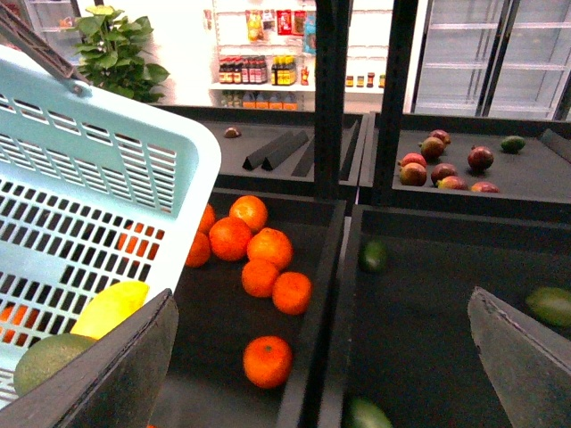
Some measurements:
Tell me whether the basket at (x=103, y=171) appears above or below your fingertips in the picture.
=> above
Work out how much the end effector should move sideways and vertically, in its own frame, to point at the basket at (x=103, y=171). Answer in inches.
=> 8 inches left, 3 inches down
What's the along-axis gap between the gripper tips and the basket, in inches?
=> 11 inches
